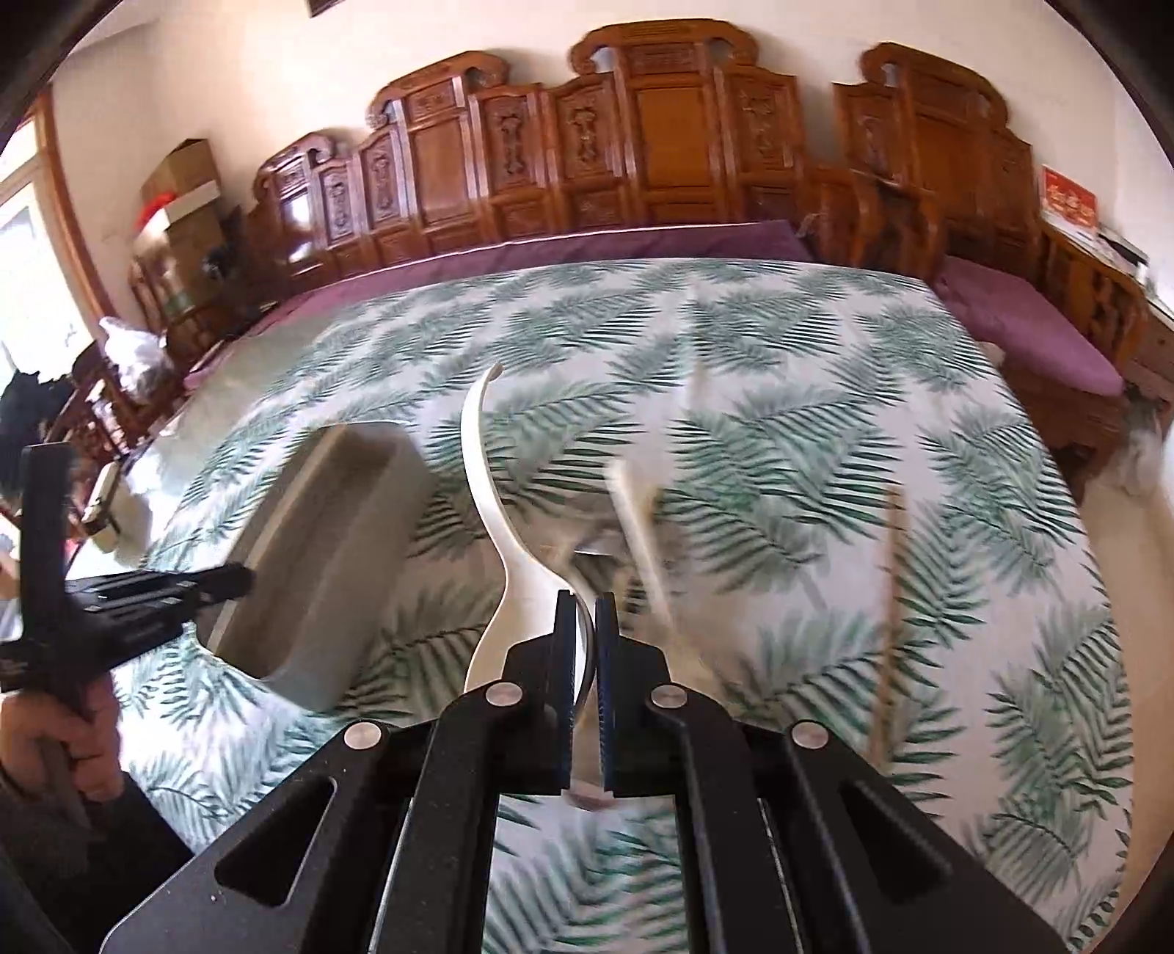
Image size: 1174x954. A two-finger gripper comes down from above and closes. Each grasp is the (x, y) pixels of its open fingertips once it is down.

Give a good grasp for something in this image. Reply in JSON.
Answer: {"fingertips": [[616, 549], [668, 536]]}

